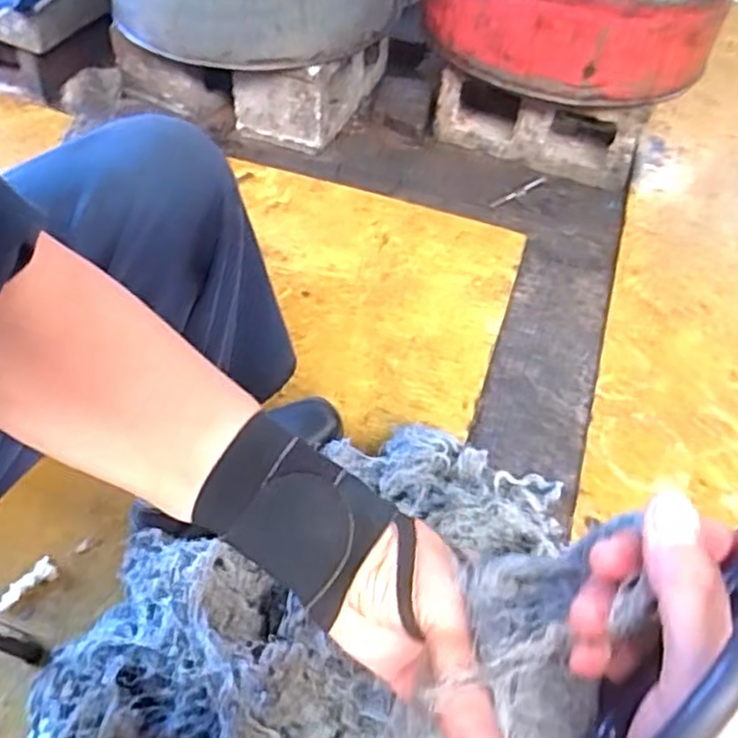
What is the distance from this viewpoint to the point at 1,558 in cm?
79.2

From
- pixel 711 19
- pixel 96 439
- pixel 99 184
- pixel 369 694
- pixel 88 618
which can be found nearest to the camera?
pixel 96 439

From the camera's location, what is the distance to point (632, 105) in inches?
42.59

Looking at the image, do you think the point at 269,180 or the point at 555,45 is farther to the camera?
the point at 269,180

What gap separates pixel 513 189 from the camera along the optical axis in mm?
1218

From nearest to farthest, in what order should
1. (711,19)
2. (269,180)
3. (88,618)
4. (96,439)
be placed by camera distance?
(96,439)
(88,618)
(711,19)
(269,180)

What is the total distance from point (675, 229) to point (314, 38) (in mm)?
704

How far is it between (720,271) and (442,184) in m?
0.493

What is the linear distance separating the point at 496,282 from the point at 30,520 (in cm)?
71.7

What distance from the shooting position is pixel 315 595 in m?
0.328

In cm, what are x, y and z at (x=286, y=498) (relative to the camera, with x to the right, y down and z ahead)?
(-3.7, 5.6, 32.0)

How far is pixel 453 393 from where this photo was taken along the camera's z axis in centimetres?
94.7

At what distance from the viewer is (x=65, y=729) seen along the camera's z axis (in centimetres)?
65.1

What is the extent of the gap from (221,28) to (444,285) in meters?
0.569

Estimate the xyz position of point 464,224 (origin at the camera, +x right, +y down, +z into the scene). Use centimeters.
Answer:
(16.7, -25.3, 116.2)

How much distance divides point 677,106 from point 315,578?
1439 mm

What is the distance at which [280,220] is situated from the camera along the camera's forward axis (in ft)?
3.774

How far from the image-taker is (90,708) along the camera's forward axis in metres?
0.654

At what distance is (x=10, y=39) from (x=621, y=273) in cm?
120.9

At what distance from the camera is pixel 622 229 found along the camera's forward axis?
1157mm

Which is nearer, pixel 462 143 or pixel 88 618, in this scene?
pixel 88 618

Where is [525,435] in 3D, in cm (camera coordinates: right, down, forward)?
(20.7, 8.2, 91.8)
